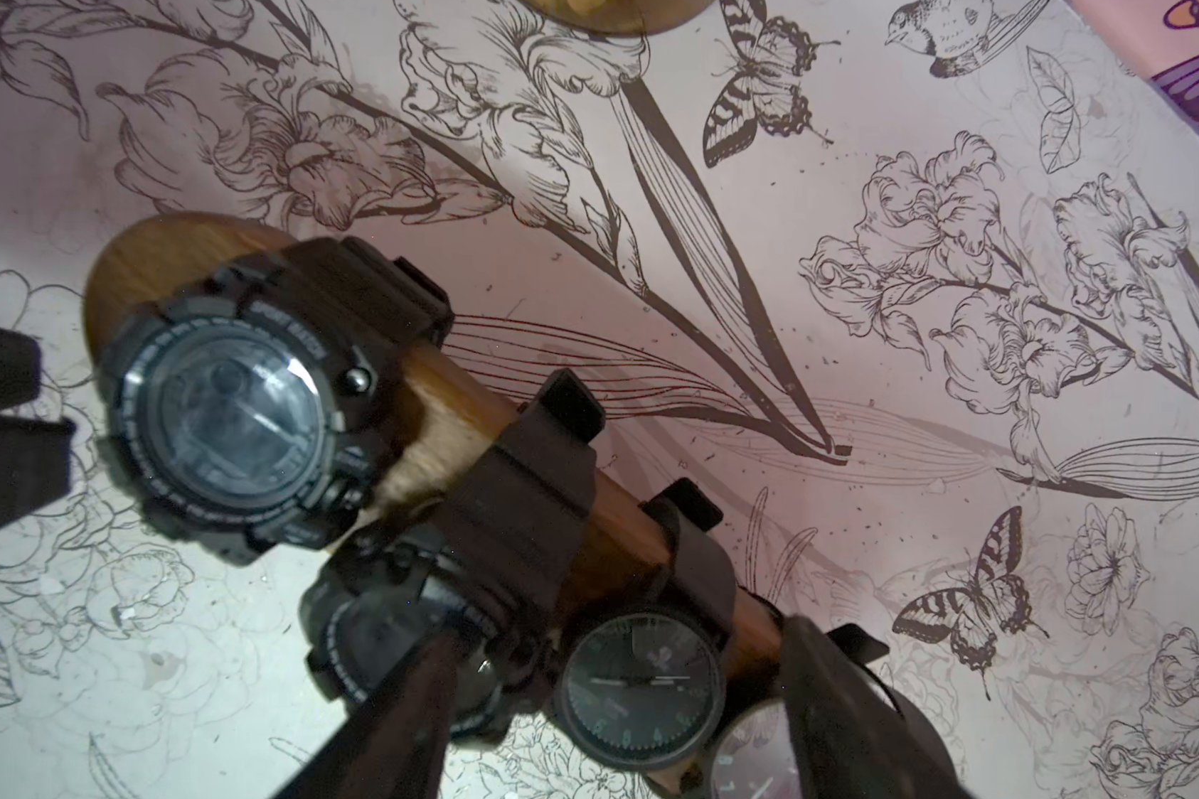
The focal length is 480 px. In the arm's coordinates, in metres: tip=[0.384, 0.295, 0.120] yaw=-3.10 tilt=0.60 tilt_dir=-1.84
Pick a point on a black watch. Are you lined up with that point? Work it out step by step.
Black watch: pixel (251, 371)
Going straight down, the gripper lands at: (610, 621)
Offset right in the image ~ -0.070 m
Offset up in the image ~ 0.050 m
Image right, in the arm's axes = (cos(yaw), sin(yaw)) = (cos(-3.10), sin(-3.10)) = (-0.999, -0.042)
Image up, in the arm's axes = (-sin(yaw), cos(yaw)) = (0.042, -0.999)
Move = offset right * image right + offset up * image up = -0.070 * (-0.999, -0.042) + 0.050 * (0.042, -0.999) = (0.072, -0.047) m
Target = tip + move = (0.384, 0.295) + (0.072, -0.047) = (0.456, 0.248) m
Distance to move = sqrt(0.072**2 + (-0.047)**2) = 0.086 m
Lined up (within 0.02 m)? 0.086 >= 0.02, so no
